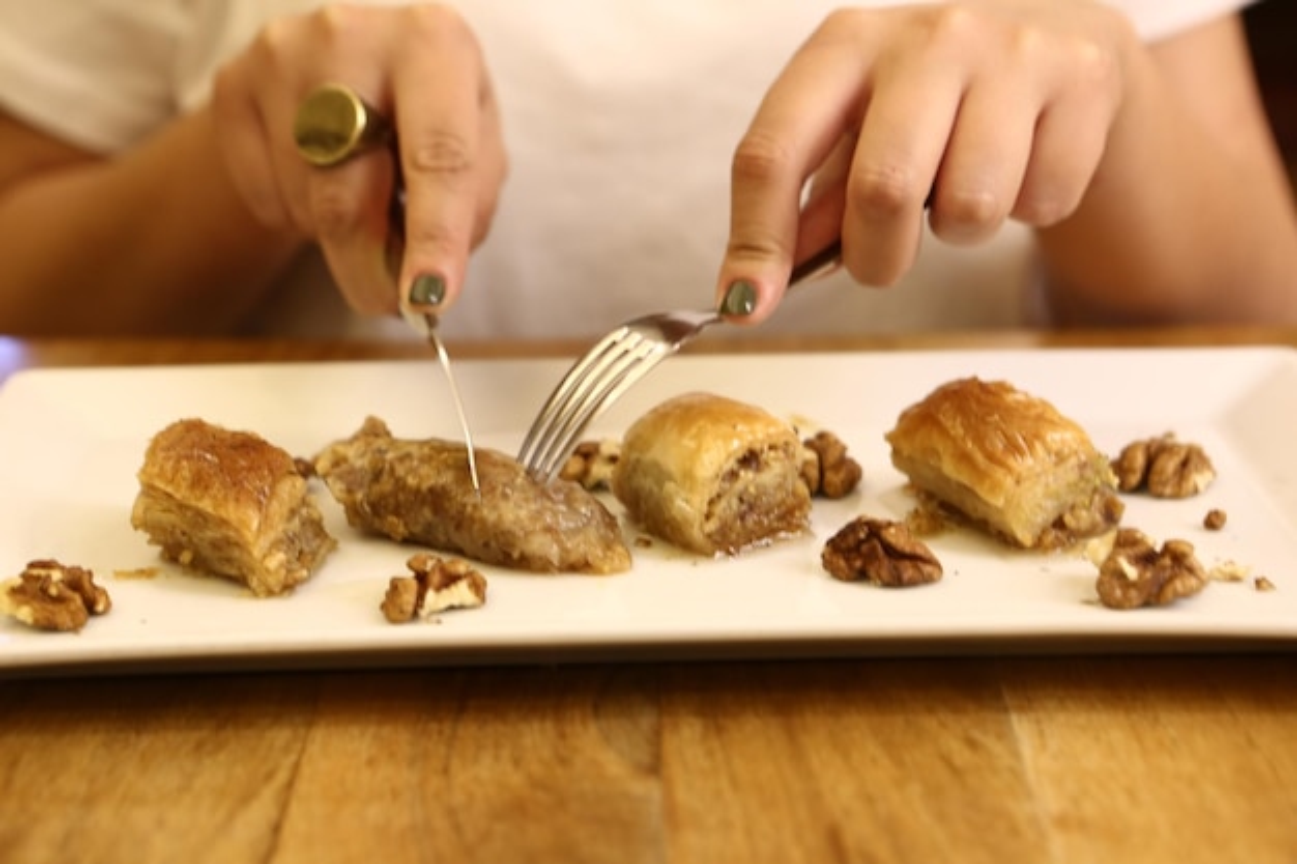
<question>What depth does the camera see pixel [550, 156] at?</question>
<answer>The depth of pixel [550, 156] is 84.8 centimetres.</answer>
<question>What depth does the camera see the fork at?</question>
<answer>The depth of the fork is 63.6 centimetres.</answer>
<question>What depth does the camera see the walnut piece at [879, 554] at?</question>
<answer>The depth of the walnut piece at [879, 554] is 58.4 centimetres.</answer>
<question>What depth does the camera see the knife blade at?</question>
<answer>The depth of the knife blade is 64.3 centimetres.</answer>
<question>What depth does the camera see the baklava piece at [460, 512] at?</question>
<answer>The depth of the baklava piece at [460, 512] is 60.1 centimetres.</answer>
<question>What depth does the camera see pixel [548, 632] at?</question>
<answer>The depth of pixel [548, 632] is 53.7 centimetres.</answer>
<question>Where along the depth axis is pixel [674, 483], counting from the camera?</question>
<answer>Pixel [674, 483] has a depth from the camera of 60.9 centimetres.</answer>
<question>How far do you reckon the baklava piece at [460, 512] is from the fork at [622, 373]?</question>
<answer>Taking depth into account, the baklava piece at [460, 512] and the fork at [622, 373] are 6.6 centimetres apart.</answer>
